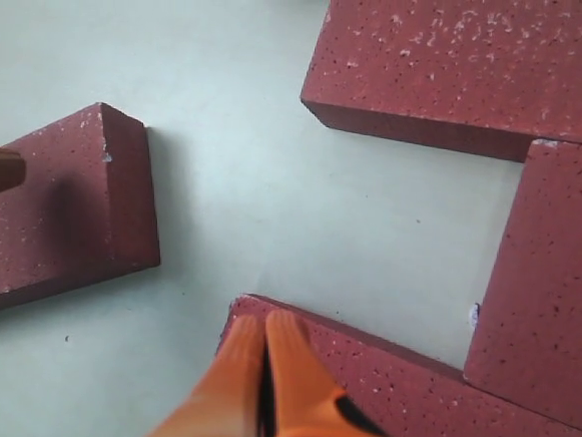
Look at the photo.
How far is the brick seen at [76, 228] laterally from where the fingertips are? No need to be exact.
Left by 0.13m.

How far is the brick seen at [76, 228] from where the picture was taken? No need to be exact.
0.34m.

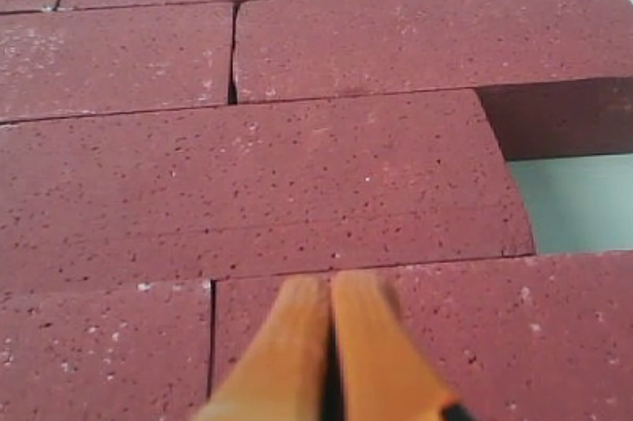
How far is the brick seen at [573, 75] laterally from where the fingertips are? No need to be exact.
Right by 0.12m.

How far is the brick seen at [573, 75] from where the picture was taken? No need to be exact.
0.40m.

